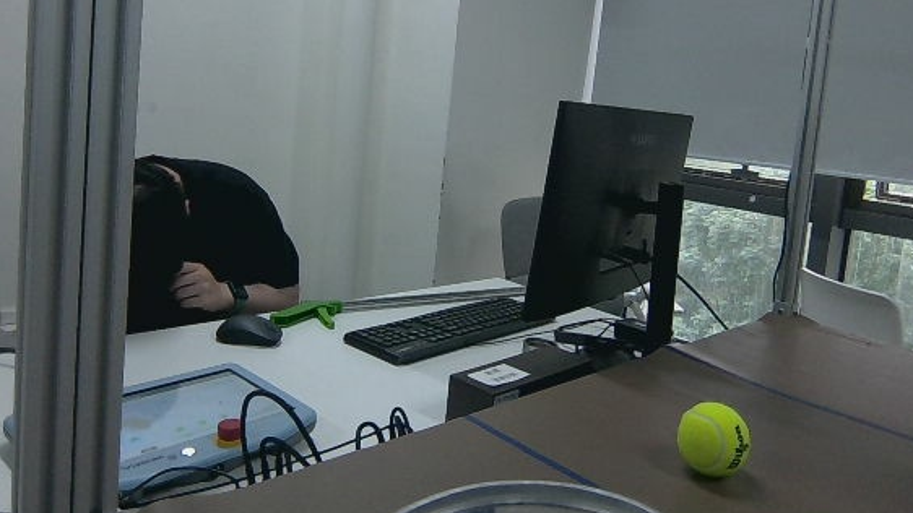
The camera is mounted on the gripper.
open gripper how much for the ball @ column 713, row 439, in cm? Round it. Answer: 7
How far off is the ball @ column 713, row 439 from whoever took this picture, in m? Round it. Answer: 0.71
